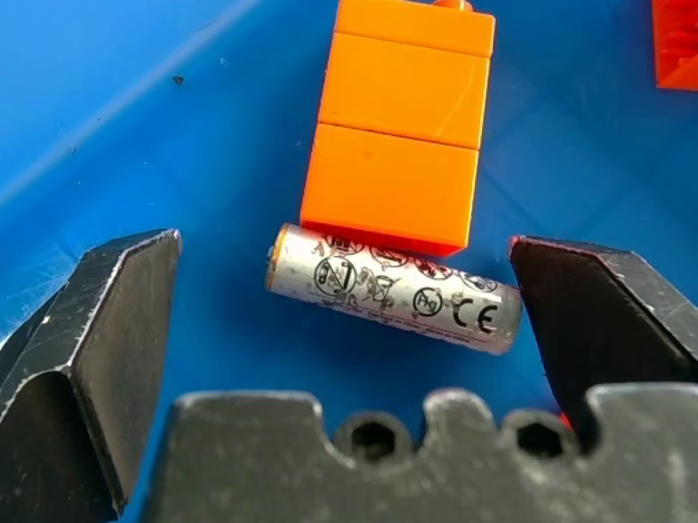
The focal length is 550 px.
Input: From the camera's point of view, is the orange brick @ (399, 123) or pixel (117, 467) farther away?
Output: The orange brick @ (399, 123) lies farther out.
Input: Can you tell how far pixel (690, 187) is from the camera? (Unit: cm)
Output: I'd estimate 12.1 centimeters.
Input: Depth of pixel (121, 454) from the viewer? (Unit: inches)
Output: 2.6 inches.
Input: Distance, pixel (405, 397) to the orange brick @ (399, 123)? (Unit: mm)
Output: Just about 54 millimeters.
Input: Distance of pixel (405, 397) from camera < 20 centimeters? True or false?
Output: True
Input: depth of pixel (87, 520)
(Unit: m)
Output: 0.065 meters, roughly.
